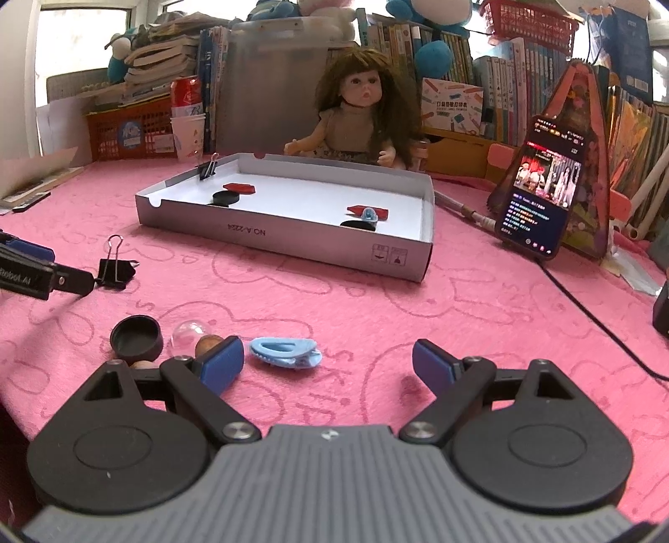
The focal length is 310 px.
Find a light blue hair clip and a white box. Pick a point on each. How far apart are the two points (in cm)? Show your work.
Light blue hair clip: at (287, 353), depth: about 15.5 cm
White box: at (293, 240), depth: about 25.2 cm
Difference in the image plane: about 6.6 cm
Depth difference = 25.2 - 15.5 = 9.7 cm
Distance = sqrt(difference in the image plane^2 + depth difference^2) = sqrt(6.6^2 + 9.7^2) = 11.7 cm
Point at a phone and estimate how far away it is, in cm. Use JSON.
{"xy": [539, 196], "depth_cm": 28.5}
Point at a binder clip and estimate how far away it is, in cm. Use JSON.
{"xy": [113, 270], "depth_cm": 20.7}
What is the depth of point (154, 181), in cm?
45.5
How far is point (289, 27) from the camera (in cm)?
49.4
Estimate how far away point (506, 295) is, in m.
0.232
